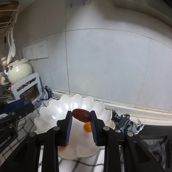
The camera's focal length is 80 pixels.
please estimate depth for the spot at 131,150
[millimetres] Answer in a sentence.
Along the camera's viewing axis, the spot at 131,150 is 43mm out.
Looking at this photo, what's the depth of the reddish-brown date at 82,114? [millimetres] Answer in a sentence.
The distance from the camera to the reddish-brown date at 82,114 is 112mm.
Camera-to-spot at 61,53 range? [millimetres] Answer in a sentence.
The z-distance from the camera to the spot at 61,53 is 337mm.
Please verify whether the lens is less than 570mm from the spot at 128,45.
Yes.
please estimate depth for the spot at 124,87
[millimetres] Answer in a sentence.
The camera's distance to the spot at 124,87 comes out to 315mm.
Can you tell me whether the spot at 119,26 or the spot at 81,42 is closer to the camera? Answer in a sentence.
Of the spot at 119,26 and the spot at 81,42, the camera is closer to the spot at 119,26.
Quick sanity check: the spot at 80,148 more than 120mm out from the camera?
Yes.
